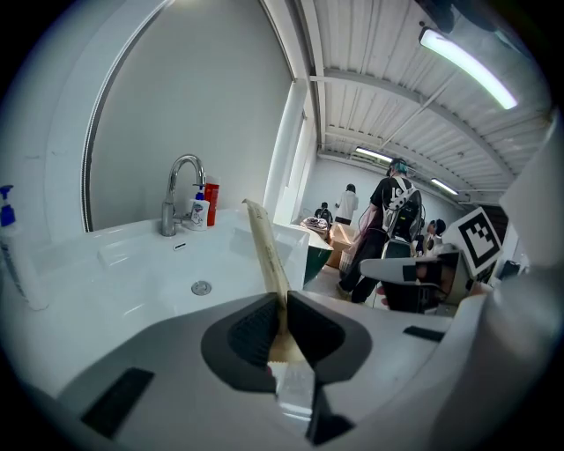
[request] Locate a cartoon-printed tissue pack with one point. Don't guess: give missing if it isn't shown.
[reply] missing
[request] Locate the long tan toiletry pack and estimate the distance from the camera (m). Don't guess: give missing if it isn't shown.
[reply] <264, 247>, 0.12 meters
[request] depth of point <270, 170>
Use a full sentence.
[reply] Relative to the camera, point <270, 170> sits at a depth of 1.49 meters.
